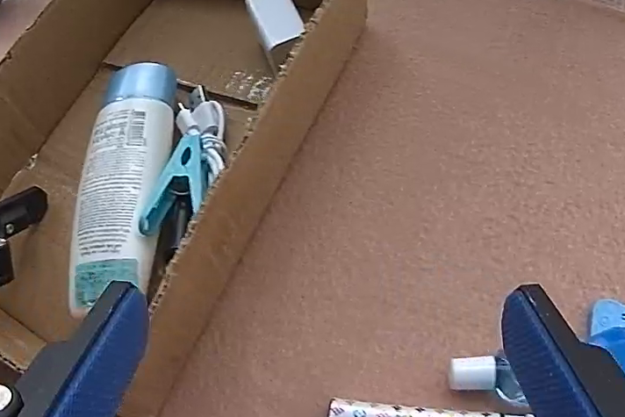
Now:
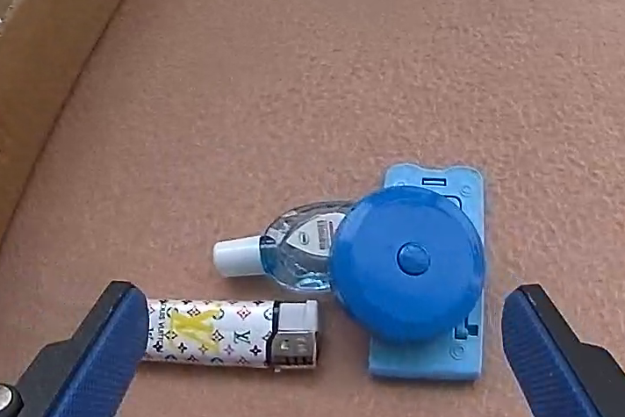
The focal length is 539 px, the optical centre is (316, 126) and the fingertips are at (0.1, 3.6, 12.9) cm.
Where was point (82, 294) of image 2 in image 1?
[300, 392]
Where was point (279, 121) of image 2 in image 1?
[501, 246]
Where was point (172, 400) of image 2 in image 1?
out of view
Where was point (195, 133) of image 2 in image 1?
[419, 245]
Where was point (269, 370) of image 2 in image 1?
out of view
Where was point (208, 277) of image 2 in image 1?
[434, 387]
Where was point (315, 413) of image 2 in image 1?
out of view
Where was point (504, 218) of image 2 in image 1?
out of view
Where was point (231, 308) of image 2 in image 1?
out of view
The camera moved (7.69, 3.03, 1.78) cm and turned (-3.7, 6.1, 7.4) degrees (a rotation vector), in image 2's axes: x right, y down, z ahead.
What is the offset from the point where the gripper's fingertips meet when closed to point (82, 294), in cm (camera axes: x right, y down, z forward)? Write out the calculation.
Match in image 1: (300, 392)
Lens distortion: too large to triangulate
Depth ≈ 19.0 cm
Right of the camera ≈ -9.2 cm
Down from the camera ≈ 6.6 cm
Offset = (right, down, depth) - fingertips = (-9.2, 6.6, 19.0) - (0.1, 3.6, 12.9) = (-9.3, 3.0, 6.1) cm
Between the fingers? no
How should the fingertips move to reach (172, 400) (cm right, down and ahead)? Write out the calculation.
Match in image 1: out of view, so can't triangulate
Depth ≈ 16.8 cm
Right of the camera ≈ -5.1 cm
Down from the camera ≈ 9.7 cm
Offset = (right, down, depth) - fingertips = (-5.1, 9.7, 16.8) - (0.1, 3.6, 12.9) = (-5.2, 6.1, 3.9) cm
Between the fingers? no
